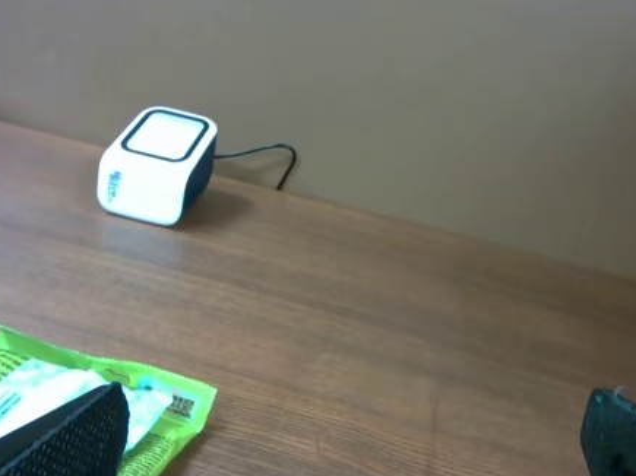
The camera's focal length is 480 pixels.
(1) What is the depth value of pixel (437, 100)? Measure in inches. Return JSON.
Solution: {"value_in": 21.6}
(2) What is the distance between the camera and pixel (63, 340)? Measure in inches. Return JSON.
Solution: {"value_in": 13.3}
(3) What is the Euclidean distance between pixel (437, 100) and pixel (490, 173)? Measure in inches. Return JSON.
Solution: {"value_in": 4.4}
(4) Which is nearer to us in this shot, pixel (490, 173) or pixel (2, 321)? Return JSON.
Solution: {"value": "pixel (2, 321)"}
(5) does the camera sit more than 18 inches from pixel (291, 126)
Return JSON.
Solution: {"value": true}
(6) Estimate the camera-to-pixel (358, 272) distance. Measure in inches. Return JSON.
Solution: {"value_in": 19.1}
